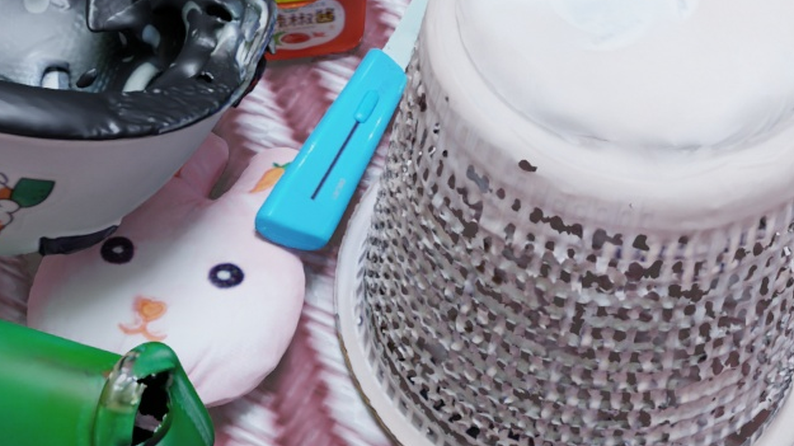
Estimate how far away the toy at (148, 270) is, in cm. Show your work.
Edge pixels: (33, 280), (306, 280)
Physical size ≈ 12.6 cm
Size in pixels = 306 − 33 = 273 px
Focal length ≈ 1170 px
Depth = focal length × physical size / size in pixels = 1170 × 12.6 / 273 = 54.0 cm
